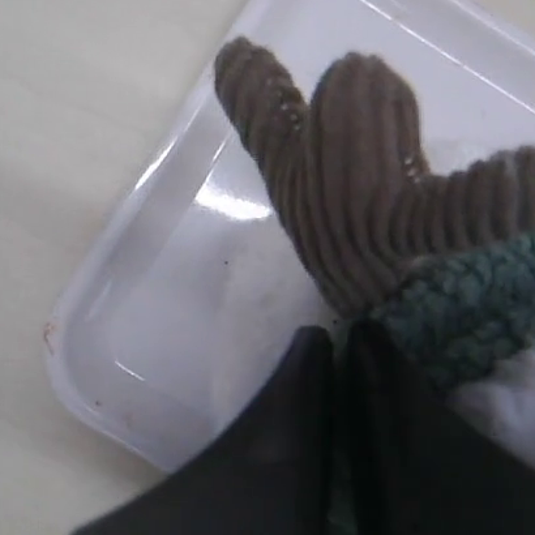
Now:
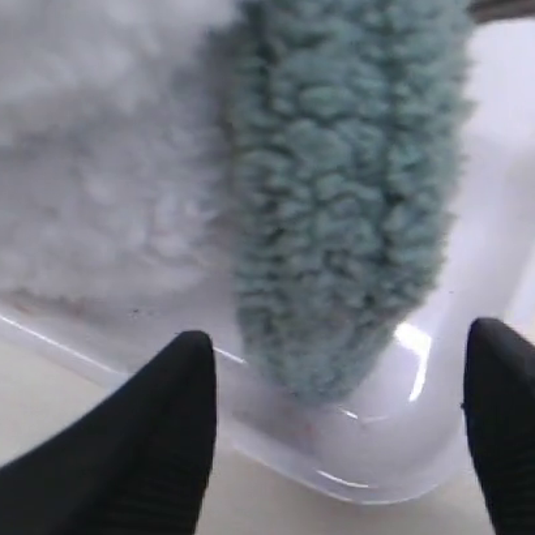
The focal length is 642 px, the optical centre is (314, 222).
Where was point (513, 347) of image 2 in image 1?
on the gripper
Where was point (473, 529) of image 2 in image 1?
out of view
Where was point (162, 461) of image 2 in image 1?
on the gripper
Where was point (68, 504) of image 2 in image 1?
on the gripper
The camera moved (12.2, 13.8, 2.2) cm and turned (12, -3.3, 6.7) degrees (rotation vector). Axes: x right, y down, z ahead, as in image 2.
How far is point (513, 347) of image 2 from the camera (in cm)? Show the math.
Match in image 1: it moves with the camera, so can't triangulate
Depth ~ 10.2 cm
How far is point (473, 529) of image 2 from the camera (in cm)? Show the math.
Match in image 1: out of view, so can't triangulate
Depth ~ 17.5 cm
